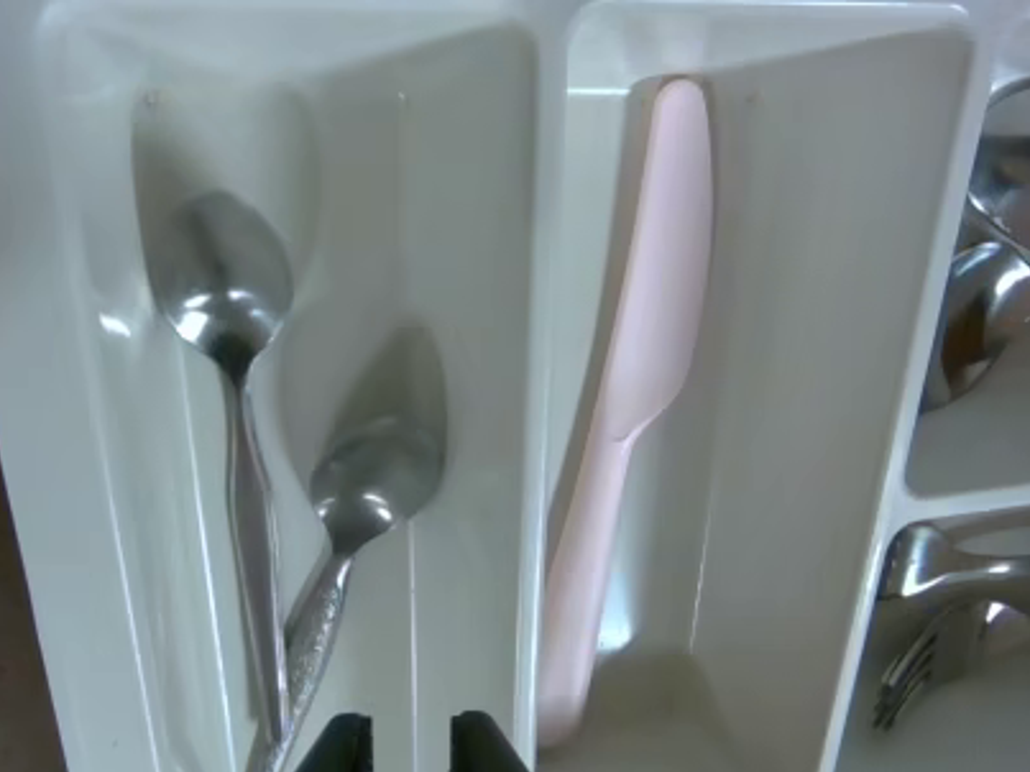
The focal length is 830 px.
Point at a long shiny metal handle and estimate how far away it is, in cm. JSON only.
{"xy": [249, 481], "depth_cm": 19.8}
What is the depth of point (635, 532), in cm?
22.7
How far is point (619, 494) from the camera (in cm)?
21.8
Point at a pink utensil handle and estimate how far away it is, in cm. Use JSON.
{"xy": [663, 285], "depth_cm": 19.9}
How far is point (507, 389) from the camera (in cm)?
16.4
